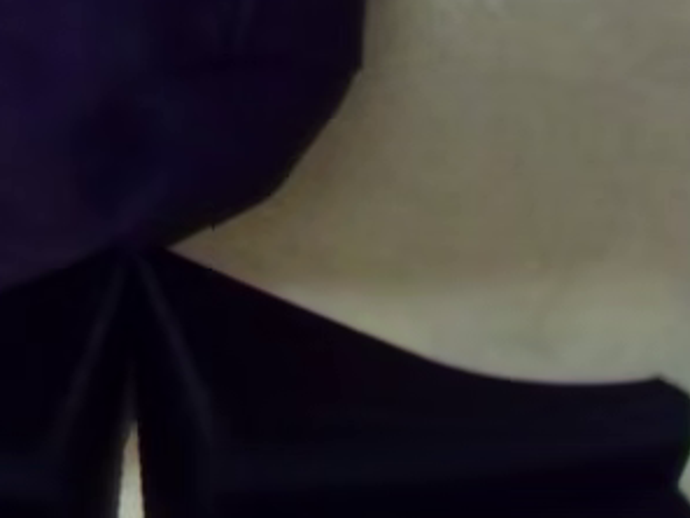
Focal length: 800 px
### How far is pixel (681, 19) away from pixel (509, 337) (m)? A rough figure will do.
approximately 0.05 meters

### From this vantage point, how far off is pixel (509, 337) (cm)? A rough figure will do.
approximately 12 centimeters

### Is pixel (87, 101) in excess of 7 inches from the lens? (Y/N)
N

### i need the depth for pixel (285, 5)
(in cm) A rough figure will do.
approximately 9 centimeters

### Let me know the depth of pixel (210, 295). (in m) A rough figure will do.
approximately 0.08 meters

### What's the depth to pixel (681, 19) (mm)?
approximately 91 millimeters

